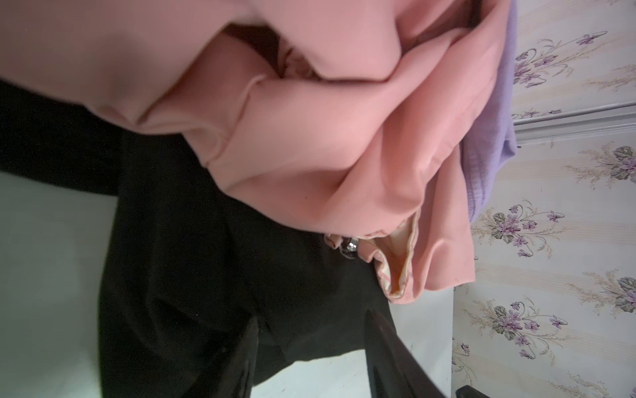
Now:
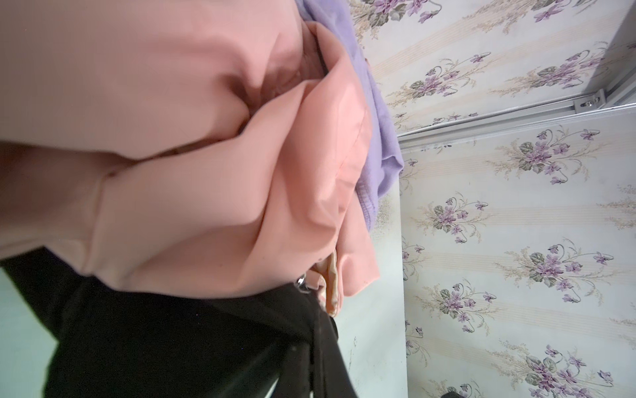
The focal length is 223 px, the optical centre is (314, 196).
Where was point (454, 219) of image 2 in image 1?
[518, 229]
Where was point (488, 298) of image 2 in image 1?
[556, 323]
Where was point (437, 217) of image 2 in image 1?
[497, 225]
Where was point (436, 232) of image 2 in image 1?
[494, 241]
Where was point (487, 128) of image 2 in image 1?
[571, 128]
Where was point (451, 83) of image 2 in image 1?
[542, 71]
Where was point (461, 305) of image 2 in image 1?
[520, 327]
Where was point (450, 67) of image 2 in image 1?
[548, 50]
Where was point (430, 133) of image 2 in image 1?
hidden
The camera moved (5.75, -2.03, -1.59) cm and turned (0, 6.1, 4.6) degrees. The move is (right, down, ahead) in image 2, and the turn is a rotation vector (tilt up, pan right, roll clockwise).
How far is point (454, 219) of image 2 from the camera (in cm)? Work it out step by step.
In image 1: (518, 229)
Lens distortion: small
Corrected for the turn = (518, 229) rotated by (0, -6.1, -4.6) degrees = (480, 212)
Disparity in x = 480 - 454 = 26 px
Pixels from centre = 480 - 314 = 166 px
Depth = (focal length · move right - pixels from centre · move ahead) / disparity = (223 · 5.75 - 166 · (-1.59)) / 26 = (1282.25 - (-263.94)) / 26 = 1546.19 / 26 = 59.5 cm
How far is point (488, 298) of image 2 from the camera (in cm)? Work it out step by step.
In image 1: (556, 323)
Lens distortion: small, but non-square pixels can throw off triangulation
Depth ≈ 55.1 cm
